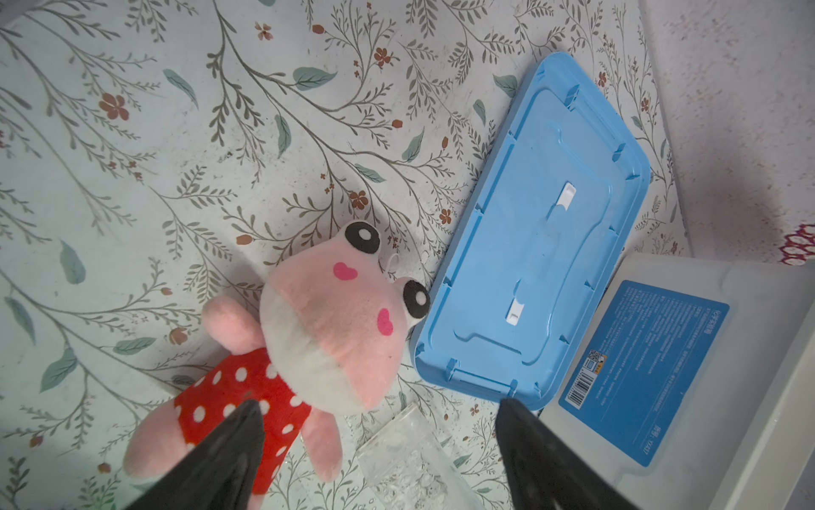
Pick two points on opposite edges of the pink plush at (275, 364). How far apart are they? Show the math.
Physical size ≈ 11.3 cm
Opposite edges: (203, 324), (360, 411)
Size in pixels = √((360 − 203)² + (411 − 324)²) = 179 px
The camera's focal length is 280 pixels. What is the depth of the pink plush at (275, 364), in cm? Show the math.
Distance = focal length × physical size ÷ size in pixels = 280 × 11.3 ÷ 179 = 17.7 cm
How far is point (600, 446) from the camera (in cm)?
32.1
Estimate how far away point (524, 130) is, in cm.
29.0
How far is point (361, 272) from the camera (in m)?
0.186
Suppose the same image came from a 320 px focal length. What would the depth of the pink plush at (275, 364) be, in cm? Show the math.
Distance = focal length × physical size ÷ size in pixels = 320 × 11.3 ÷ 179 = 20.2 cm
